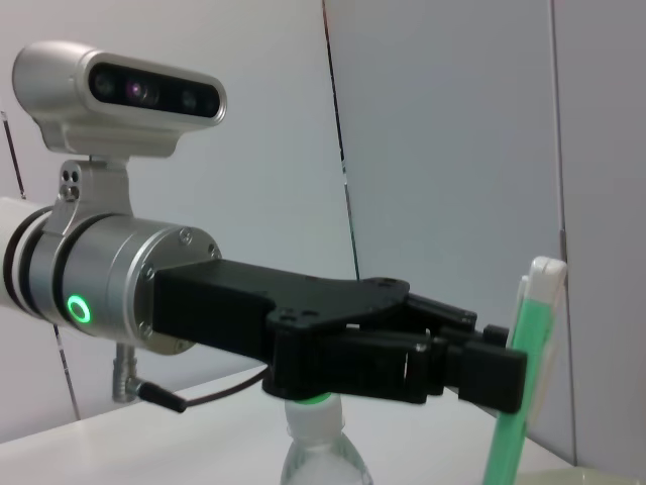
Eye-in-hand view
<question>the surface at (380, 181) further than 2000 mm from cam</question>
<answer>No.</answer>
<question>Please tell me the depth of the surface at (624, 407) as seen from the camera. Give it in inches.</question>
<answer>18.9 in.</answer>
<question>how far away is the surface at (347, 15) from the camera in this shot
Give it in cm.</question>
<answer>75.2 cm.</answer>
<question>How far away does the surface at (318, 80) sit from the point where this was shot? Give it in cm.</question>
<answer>81.8 cm.</answer>
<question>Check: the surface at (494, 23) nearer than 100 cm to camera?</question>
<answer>Yes.</answer>
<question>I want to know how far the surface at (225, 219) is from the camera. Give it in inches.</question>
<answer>31.7 in.</answer>
